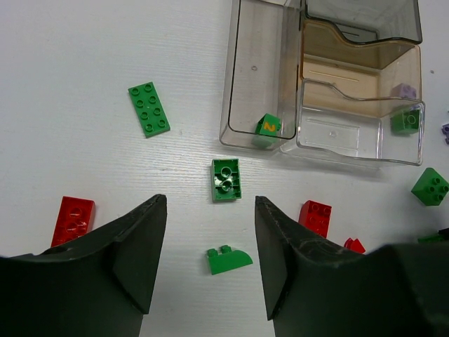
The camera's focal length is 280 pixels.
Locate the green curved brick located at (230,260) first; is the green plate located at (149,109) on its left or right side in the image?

left

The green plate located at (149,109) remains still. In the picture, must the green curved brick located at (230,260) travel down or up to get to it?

up

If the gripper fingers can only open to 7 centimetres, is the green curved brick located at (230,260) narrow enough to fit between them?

yes

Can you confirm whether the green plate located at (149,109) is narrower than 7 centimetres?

yes

